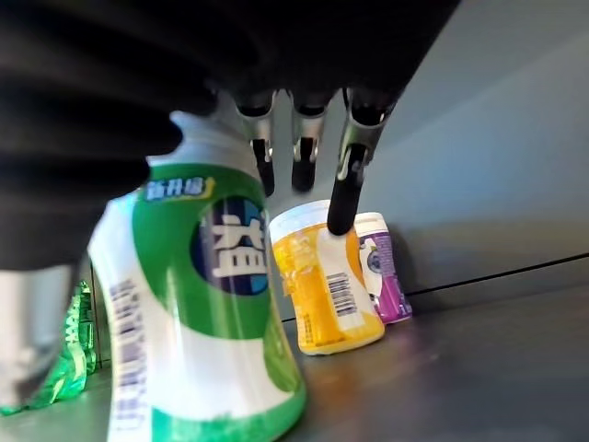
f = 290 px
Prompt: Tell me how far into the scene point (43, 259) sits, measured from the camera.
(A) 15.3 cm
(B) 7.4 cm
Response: B

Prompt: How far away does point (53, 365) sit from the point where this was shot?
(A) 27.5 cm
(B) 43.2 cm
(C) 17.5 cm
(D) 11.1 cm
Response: D

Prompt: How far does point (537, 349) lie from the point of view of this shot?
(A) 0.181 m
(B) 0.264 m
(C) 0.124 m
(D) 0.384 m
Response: C

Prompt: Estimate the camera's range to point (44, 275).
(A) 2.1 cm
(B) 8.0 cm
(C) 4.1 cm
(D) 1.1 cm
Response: B

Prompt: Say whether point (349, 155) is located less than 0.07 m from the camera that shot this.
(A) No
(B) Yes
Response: A

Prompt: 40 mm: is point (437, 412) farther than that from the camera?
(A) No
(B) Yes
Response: B

